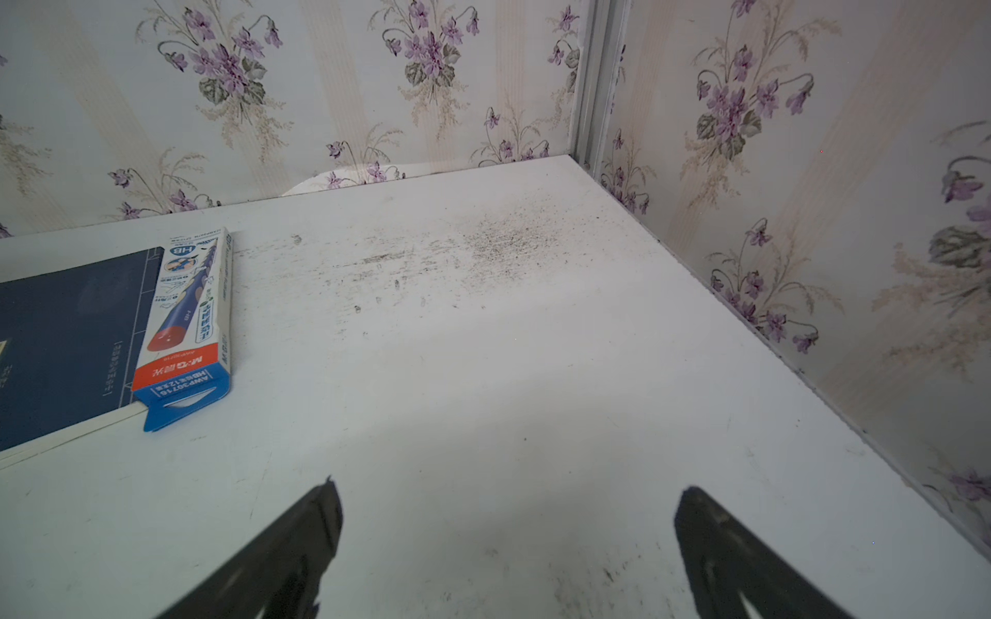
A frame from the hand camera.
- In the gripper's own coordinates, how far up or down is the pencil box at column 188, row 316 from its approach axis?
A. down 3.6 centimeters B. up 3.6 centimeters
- A.
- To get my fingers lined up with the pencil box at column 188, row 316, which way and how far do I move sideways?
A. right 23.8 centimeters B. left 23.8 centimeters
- B.
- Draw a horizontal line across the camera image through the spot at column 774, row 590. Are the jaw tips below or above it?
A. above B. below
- A.
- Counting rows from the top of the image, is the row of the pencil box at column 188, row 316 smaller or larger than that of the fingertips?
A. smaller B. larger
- A.
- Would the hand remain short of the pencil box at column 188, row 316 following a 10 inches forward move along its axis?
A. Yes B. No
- B.
